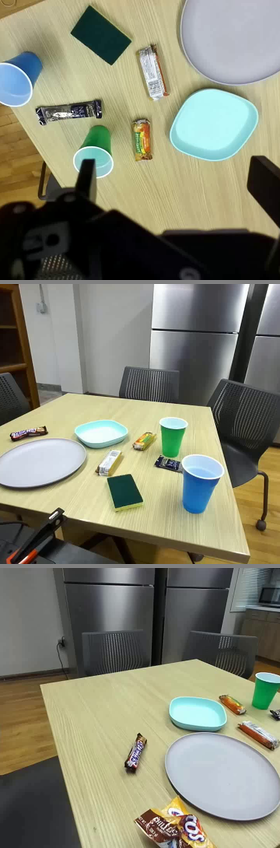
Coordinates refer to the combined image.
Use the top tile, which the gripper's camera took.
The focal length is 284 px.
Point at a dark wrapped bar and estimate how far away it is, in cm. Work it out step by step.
Position in the image: (69, 112)
Edge pixels: (37, 116), (102, 108)
Apparent span = sqrt((102 - 37)^2 + (116 - 108)^2) = 65 px
True span: about 16.5 cm
Distance from the camera = focal length * true span / apparent span = 284 * 16.5 / 65 = 72.1 cm
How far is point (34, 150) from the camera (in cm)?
171.5
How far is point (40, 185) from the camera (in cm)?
145.5
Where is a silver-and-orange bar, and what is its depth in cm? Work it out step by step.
Position in the image: (153, 72)
Edge pixels: (145, 47), (159, 99)
Apparent span = sqrt((159 - 145)^2 + (99 - 47)^2) = 54 px
True span: about 12.0 cm
Distance from the camera = focal length * true span / apparent span = 284 * 12.0 / 54 = 63.1 cm
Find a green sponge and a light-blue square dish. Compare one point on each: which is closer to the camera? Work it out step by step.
Green sponge: at (100, 35), depth: about 58.9 cm
Light-blue square dish: at (213, 124), depth: about 70.2 cm
Comparison: 58.9 < 70.2
Closer to the camera: green sponge
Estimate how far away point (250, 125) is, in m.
0.678
